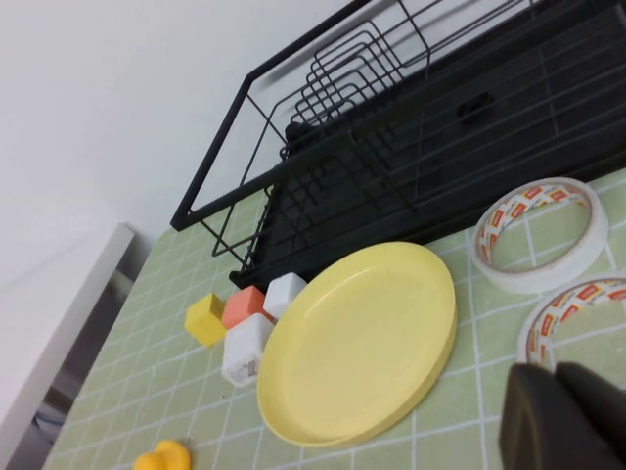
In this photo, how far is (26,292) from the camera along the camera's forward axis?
107.7 centimetres

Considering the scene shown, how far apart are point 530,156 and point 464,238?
81mm

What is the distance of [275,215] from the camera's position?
2.292 ft

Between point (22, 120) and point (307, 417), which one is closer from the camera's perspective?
point (307, 417)

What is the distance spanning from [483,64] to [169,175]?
0.634 metres

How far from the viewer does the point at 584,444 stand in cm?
8.7

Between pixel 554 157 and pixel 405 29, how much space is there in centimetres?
32.2

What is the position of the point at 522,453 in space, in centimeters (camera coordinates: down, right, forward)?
(3.6, 3.7, 10.3)

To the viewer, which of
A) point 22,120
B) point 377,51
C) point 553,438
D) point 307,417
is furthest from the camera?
point 22,120

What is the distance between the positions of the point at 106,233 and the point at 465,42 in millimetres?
658

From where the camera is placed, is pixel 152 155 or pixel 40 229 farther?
pixel 40 229

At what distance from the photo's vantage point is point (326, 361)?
0.487 m

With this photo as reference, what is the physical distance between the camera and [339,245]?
564 millimetres

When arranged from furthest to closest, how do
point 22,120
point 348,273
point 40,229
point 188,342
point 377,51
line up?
point 40,229 → point 22,120 → point 377,51 → point 188,342 → point 348,273

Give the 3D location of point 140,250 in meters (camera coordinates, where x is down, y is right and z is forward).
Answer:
(0.004, -0.305, 1.064)

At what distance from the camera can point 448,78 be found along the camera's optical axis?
1.312 ft

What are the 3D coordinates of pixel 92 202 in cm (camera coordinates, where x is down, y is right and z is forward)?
(-7.7, -36.6, 100.0)

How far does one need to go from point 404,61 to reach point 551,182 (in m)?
0.348

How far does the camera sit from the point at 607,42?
1.703ft

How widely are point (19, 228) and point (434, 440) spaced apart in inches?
36.85

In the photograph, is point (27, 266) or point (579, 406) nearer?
point (579, 406)

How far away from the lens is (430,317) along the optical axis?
445 mm

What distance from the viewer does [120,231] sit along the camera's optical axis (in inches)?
40.04
